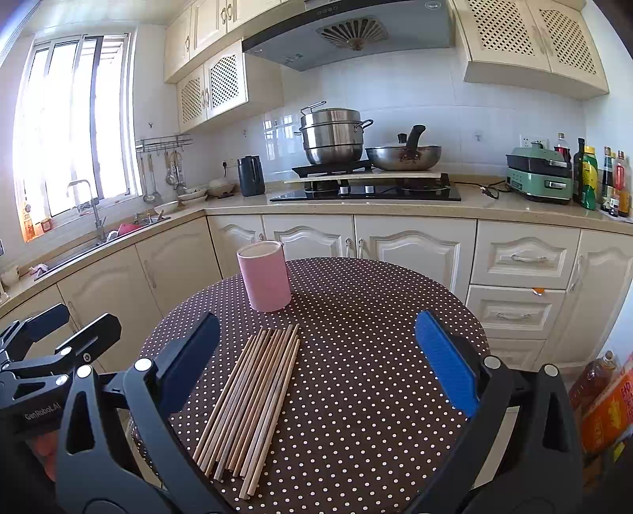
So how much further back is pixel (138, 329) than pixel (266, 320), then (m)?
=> approximately 0.453 metres
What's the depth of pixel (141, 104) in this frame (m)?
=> approximately 1.168 metres
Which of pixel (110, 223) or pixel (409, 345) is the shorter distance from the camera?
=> pixel (409, 345)
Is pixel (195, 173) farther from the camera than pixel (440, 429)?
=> yep
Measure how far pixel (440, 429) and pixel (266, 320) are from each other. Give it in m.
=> approximately 0.320 metres
